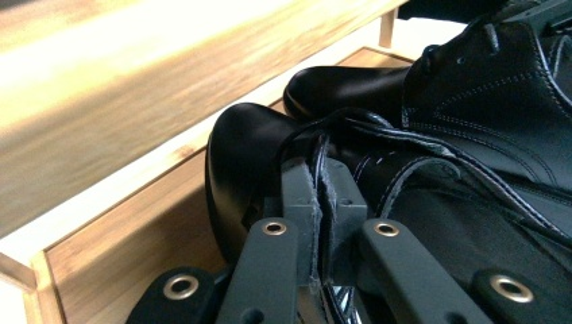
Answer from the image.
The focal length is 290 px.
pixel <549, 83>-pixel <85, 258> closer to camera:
Pixel <549, 83>
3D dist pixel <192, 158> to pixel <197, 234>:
92 millimetres
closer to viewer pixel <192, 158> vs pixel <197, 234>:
Pixel <197, 234>
